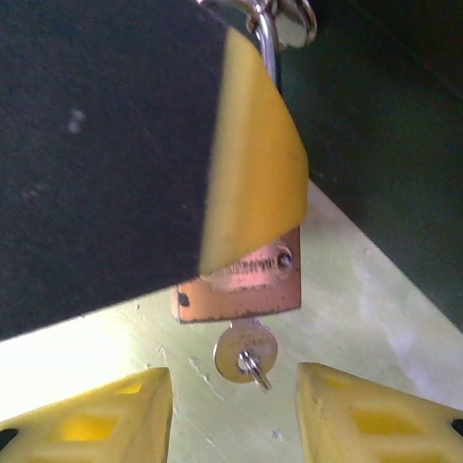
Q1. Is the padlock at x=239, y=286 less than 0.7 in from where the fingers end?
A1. No.

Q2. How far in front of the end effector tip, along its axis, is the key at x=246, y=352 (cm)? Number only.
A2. 1

